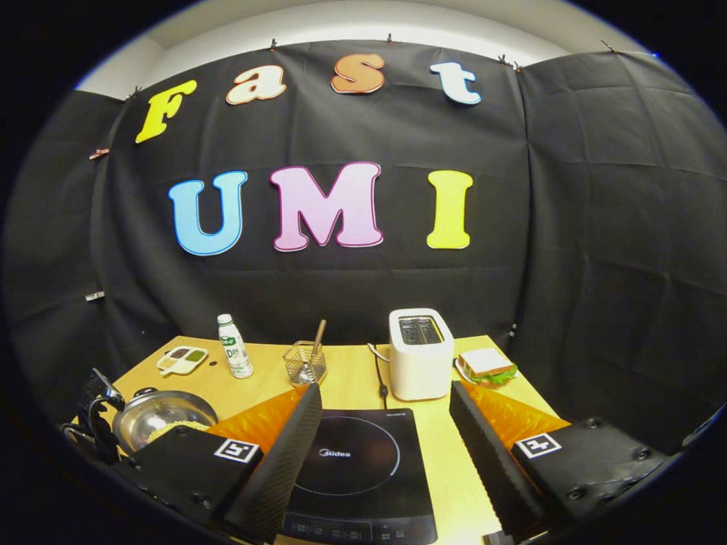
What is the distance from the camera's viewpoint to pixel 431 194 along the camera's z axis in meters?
0.838

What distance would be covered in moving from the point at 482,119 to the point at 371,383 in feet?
3.684

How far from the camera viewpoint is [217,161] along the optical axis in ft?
2.434

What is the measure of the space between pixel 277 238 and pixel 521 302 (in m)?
1.011

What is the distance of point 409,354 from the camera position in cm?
47.0

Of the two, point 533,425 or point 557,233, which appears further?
point 557,233

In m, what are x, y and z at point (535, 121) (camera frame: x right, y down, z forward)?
(0.722, -0.748, 0.742)

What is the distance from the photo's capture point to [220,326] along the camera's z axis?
0.588m

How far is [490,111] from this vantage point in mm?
769

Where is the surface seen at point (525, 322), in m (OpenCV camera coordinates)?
(0.684, 0.244, 0.924)

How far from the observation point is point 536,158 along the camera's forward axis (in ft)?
2.589

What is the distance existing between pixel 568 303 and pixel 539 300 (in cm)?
14.1

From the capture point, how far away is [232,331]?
0.596 metres

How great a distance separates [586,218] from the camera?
2.071 feet

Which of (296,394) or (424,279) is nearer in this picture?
(296,394)

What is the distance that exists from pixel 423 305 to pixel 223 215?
821 millimetres

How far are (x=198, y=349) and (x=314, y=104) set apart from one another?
3.420 ft

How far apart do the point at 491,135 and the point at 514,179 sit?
225mm

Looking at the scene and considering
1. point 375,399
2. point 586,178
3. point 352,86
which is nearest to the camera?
point 375,399

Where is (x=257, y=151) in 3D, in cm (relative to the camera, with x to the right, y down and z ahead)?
(-37.6, -47.2, 75.1)

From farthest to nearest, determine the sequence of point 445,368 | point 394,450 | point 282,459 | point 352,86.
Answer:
1. point 352,86
2. point 445,368
3. point 394,450
4. point 282,459

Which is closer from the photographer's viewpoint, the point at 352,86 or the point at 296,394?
the point at 296,394

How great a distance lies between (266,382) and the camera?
600mm
